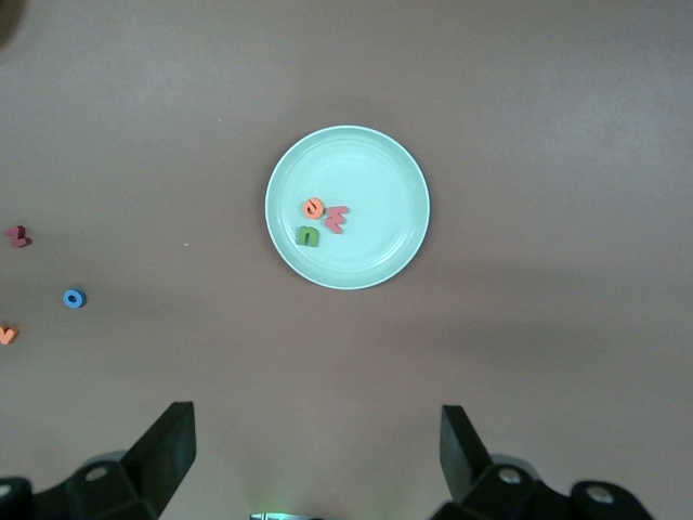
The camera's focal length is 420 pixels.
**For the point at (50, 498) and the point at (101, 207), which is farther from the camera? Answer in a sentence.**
Ranking the point at (50, 498) and the point at (101, 207) by depth, the farther comes out as the point at (101, 207).

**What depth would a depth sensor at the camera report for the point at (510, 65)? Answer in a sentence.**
As far as I can tell, the point at (510, 65) is 489 mm from the camera.

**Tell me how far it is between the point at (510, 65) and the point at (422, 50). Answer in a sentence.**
In the real scene, the point at (510, 65) and the point at (422, 50) are separated by 105 mm, point to point.

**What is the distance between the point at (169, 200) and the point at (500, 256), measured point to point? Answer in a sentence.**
The distance of the point at (169, 200) from the point at (500, 256) is about 431 mm.

